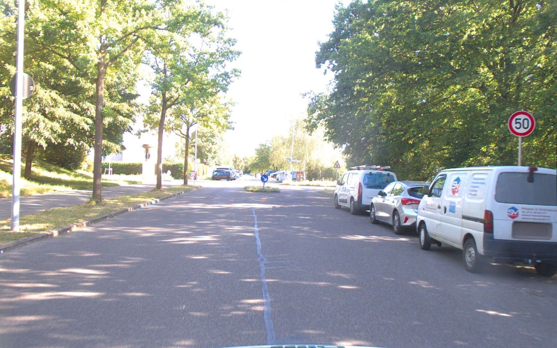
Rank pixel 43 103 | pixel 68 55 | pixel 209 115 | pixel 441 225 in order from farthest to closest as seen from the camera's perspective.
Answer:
pixel 209 115 → pixel 43 103 → pixel 68 55 → pixel 441 225

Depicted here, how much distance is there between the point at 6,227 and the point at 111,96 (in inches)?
697

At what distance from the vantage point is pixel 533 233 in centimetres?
751

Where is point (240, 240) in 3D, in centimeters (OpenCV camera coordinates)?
(-100, 152, 1082)

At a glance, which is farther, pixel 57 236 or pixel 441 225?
pixel 57 236

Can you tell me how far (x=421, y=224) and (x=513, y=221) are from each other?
3312 mm

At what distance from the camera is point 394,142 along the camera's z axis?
23.6 metres

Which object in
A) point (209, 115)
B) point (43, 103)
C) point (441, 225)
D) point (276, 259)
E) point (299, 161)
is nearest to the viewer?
point (276, 259)

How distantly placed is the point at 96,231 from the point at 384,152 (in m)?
17.6

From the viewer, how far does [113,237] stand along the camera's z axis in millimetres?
11143

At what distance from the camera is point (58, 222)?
12.8m

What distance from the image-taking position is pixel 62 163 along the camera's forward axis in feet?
148

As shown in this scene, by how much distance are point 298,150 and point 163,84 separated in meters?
46.0

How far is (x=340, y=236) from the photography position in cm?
1184

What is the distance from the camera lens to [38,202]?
1935 centimetres

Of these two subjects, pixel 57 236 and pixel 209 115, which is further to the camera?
pixel 209 115

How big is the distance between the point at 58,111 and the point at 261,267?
798 inches

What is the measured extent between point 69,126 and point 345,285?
23.5m

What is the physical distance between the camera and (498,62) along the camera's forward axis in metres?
15.6

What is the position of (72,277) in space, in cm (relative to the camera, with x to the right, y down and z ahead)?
(-314, 151, 697)

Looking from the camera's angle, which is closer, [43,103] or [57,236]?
[57,236]

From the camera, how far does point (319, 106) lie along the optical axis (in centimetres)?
4374

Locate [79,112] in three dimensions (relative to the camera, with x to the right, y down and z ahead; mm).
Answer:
(-12409, -3408, 28526)
